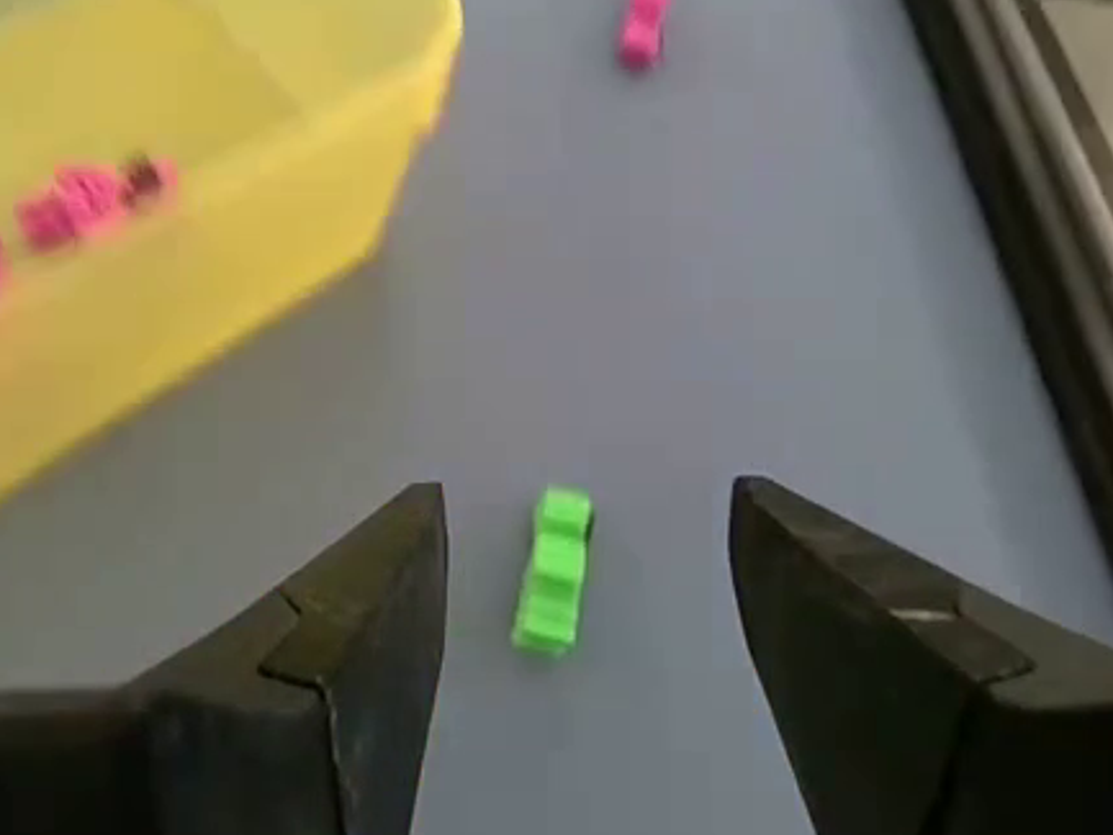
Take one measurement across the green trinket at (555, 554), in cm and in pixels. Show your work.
Real span ≈ 3.4 cm
Edges: (542, 652), (565, 490)
Apparent span = √((565 - 542)² + (652 - 490)²) = 164 px
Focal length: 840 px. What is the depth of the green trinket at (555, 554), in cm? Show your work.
Depth = focal length × real span / apparent span = 840 × 3.4 / 164 = 17.4 cm
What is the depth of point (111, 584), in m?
0.16
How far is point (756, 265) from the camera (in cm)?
22.9
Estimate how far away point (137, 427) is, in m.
0.18
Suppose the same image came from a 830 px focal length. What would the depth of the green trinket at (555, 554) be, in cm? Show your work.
Depth = focal length × real span / apparent span = 830 × 3.4 / 164 = 17.2 cm
